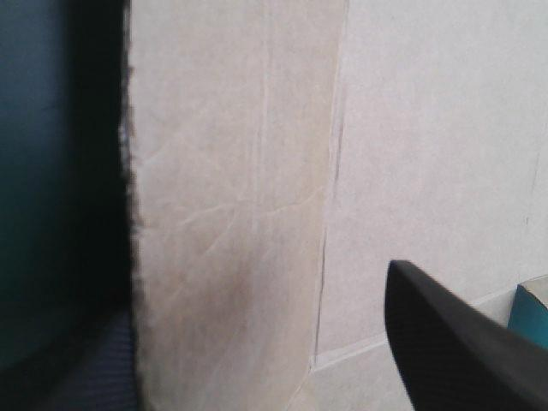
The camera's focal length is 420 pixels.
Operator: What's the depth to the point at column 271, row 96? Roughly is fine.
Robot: 15 centimetres.
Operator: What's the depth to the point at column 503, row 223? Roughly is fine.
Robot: 27 centimetres.
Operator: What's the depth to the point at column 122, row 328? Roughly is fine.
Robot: 9 centimetres.
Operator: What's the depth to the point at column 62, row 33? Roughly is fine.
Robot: 11 centimetres.
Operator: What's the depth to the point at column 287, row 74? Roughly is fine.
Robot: 15 centimetres.
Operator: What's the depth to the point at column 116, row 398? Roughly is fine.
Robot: 9 centimetres.
